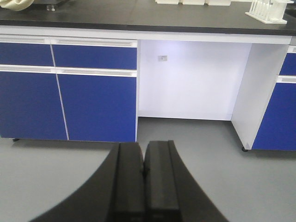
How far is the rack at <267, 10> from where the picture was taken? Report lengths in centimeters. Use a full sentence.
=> The estimated depth of the rack at <267, 10> from the camera is 105.2cm.
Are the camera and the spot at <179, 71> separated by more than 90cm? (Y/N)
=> Y
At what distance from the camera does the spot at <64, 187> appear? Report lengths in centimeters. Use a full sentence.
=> Seen from the camera, the spot at <64, 187> lies at a depth of 111.5cm.
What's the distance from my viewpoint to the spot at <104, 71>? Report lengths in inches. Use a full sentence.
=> From the viewpoint of this photo, the spot at <104, 71> is 42.8in away.
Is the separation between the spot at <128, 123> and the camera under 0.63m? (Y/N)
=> N
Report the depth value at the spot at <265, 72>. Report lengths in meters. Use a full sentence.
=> The distance between the lens and the spot at <265, 72> is 1.178m.
